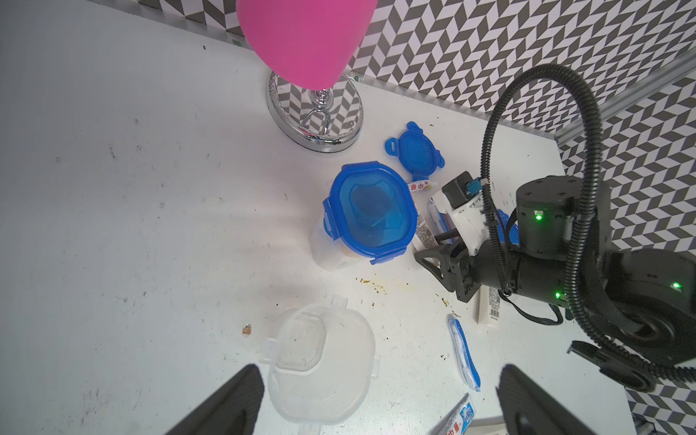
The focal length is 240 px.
Q1. Distance the end effector must still advance to draw level with the loose lid located at (415, 150), in centimetres? Roughly is fine.
A1. Around 41 centimeters

Q2. The loose lid located at (415, 150) - up or down from the gripper axis in the wrist image?
A2. Up

Q3. To center the gripper on the loose lid located at (415, 150), go left or right?
A3. Right

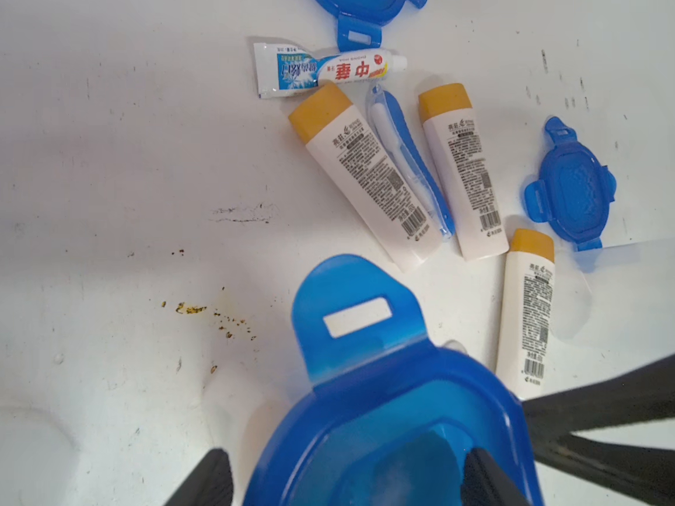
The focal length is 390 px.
Q4. Distance the end effector must still advance to draw level with the white bottle located at (525, 311), in centimetres? Roughly is fine.
A4. Around 17 centimeters

Q5. To center the gripper on the white bottle located at (525, 311), go left or right?
A5. Right

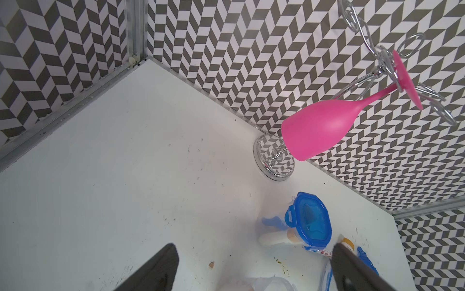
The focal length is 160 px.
Q6. Distance the end effector must still advance to draw level with the white bottle located at (274, 238), in centimetres? Roughly is fine.
A6. Around 15 centimeters

Q7. To center the gripper on the white bottle located at (274, 238), go left or right?
A7. Right

